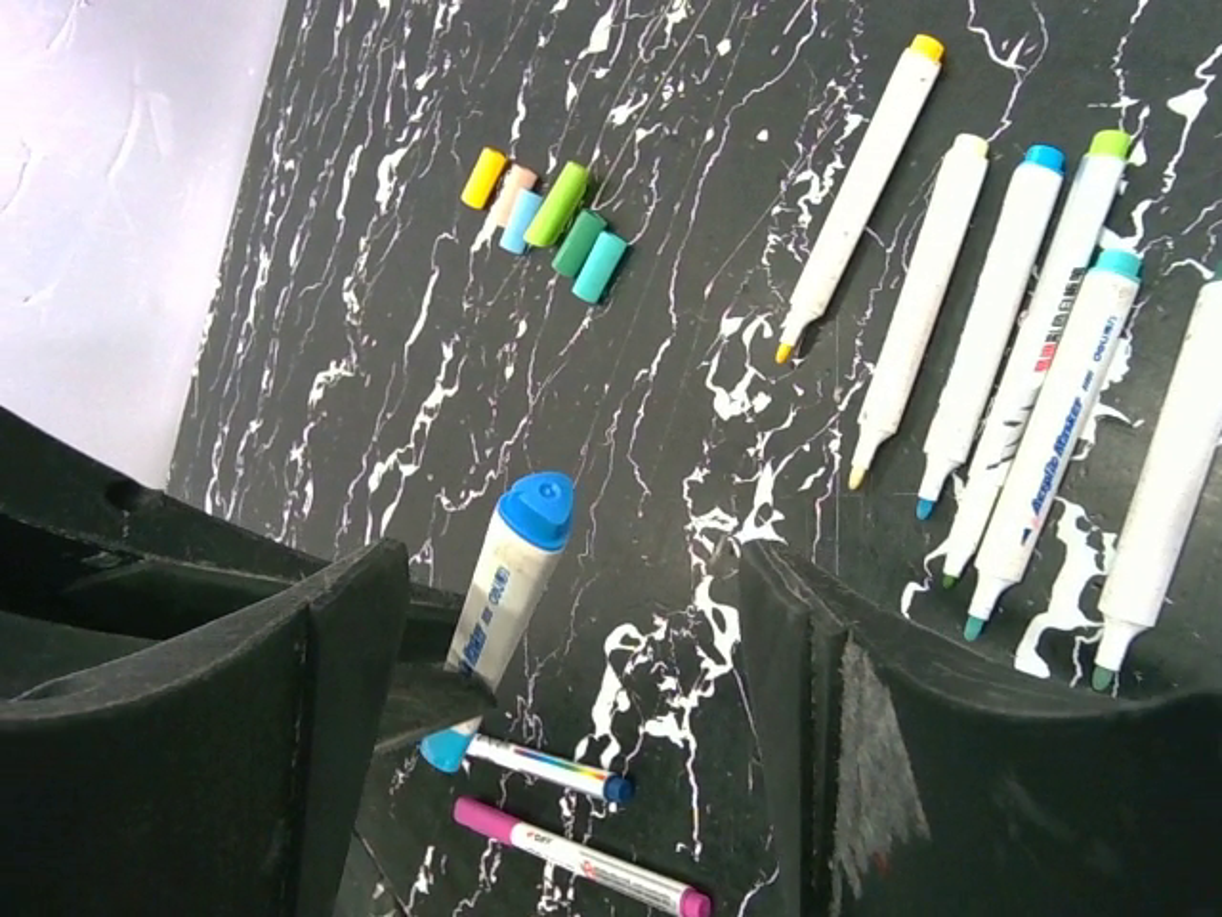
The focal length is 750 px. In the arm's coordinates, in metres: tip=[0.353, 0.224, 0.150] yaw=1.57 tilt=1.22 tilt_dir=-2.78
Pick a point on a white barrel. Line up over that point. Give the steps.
White barrel: pixel (531, 520)
Spot straight below the gripper: (861, 572)
Error right in the image ~ 0.019 m, ignoring height (the point only appears left of the landing spot because of the viewpoint)
Error up in the image ~ 0.002 m
Image right, in the arm's axes = (cos(yaw), sin(yaw)) = (cos(1.57), sin(1.57)) = (0.001, 1.000)
Image up, in the arm's axes = (-sin(yaw), cos(yaw)) = (-1.000, 0.001)
Move = error right * image right + error up * image up = 0.019 * (0.001, 1.000) + 0.002 * (-1.000, 0.001) = (-0.002, 0.019) m
Target = tip + move = (0.353, 0.224) + (-0.002, 0.019) = (0.351, 0.243) m
Length of the move = sqrt((-0.002)**2 + 0.019**2) = 0.019 m
Lined up before moving (within 0.02 m)? 0.019 < 0.02, so yes
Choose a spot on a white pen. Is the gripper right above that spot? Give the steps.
White pen: pixel (965, 163)
Spot straight below the gripper: (861, 572)
Error right in the image ~ 0.048 m
Error up in the image ~ 0.120 m
Image right, in the arm's axes = (cos(yaw), sin(yaw)) = (cos(1.57), sin(1.57)) = (0.001, 1.000)
Image up, in the arm's axes = (-sin(yaw), cos(yaw)) = (-1.000, 0.001)
Move = error right * image right + error up * image up = 0.048 * (0.001, 1.000) + 0.120 * (-1.000, 0.001) = (-0.120, 0.048) m
Target = tip + move = (0.353, 0.224) + (-0.120, 0.048) = (0.233, 0.272) m
Length of the move = sqrt((-0.120)**2 + 0.048**2) = 0.129 m
Lined up (within 0.02 m)? 0.129 >= 0.02, so no
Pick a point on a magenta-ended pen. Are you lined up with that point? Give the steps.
Magenta-ended pen: pixel (600, 870)
Spot straight below the gripper: (861, 572)
Error right in the image ~ -0.112 m
Error up in the image ~ -0.111 m
Image right, in the arm's axes = (cos(yaw), sin(yaw)) = (cos(1.57), sin(1.57)) = (0.001, 1.000)
Image up, in the arm's axes = (-sin(yaw), cos(yaw)) = (-1.000, 0.001)
Move = error right * image right + error up * image up = -0.112 * (0.001, 1.000) + (-0.111) * (-1.000, 0.001) = (0.111, -0.112) m
Target = tip + move = (0.353, 0.224) + (0.111, -0.112) = (0.464, 0.112) m
Length of the move = sqrt(0.111**2 + (-0.112)**2) = 0.158 m
Lined up (within 0.02 m)? 0.158 >= 0.02, so no
